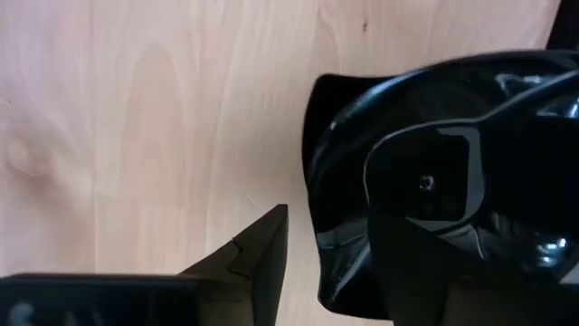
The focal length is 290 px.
Input: What is the fingertip distance to the glossy black squarish plate at pixel (434,163)?
Output: 1.8 in
